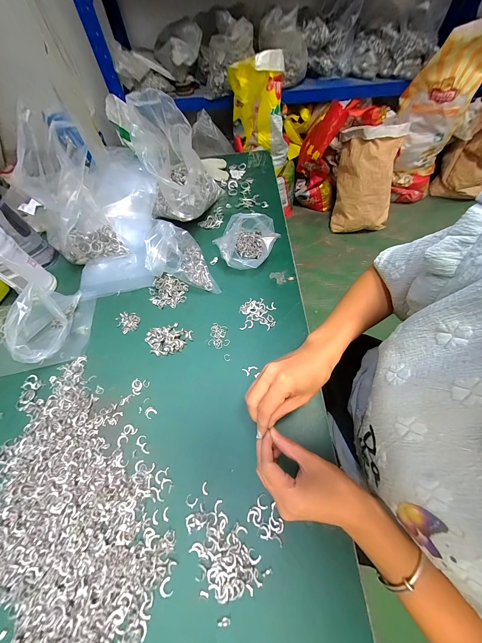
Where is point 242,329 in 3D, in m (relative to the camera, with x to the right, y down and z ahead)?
(0.002, 0.014, 0.416)

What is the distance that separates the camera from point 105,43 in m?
1.26

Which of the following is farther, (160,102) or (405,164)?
(405,164)

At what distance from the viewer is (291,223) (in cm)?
174.2

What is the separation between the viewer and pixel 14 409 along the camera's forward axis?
0.37 metres

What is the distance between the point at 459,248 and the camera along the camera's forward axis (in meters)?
0.20

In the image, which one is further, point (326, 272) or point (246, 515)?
point (326, 272)

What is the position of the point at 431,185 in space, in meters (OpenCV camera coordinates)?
(1.283, -0.917, 1.621)

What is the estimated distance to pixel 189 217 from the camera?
52.3cm

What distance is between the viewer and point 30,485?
310 millimetres

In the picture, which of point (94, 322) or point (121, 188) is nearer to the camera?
point (94, 322)

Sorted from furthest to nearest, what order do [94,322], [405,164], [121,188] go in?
[405,164], [121,188], [94,322]

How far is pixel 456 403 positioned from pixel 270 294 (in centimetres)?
30.4

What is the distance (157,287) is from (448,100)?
178.5 cm

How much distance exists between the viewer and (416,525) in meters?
0.20

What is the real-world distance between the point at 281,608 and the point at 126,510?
0.20 meters

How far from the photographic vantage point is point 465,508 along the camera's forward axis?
17.8 centimetres

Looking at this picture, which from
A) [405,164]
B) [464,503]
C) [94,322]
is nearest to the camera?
[464,503]

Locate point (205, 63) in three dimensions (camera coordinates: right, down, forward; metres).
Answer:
(-0.210, -1.520, 1.413)

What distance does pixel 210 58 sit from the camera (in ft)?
4.55

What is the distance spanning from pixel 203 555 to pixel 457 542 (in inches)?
9.82

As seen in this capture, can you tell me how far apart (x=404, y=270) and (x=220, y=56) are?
180.0cm

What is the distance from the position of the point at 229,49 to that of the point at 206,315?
1.71m
